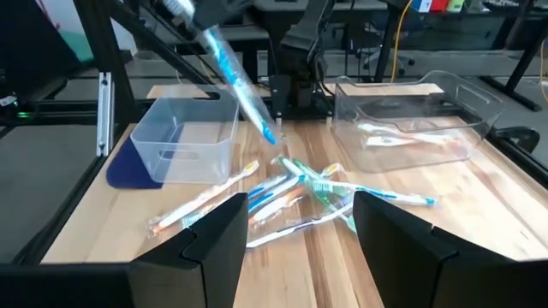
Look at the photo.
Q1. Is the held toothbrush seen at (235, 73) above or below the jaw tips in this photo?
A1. Above

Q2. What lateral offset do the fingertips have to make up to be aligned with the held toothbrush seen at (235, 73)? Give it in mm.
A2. Left by 52 mm

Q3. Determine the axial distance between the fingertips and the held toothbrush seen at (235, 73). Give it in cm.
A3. Around 17.1 cm

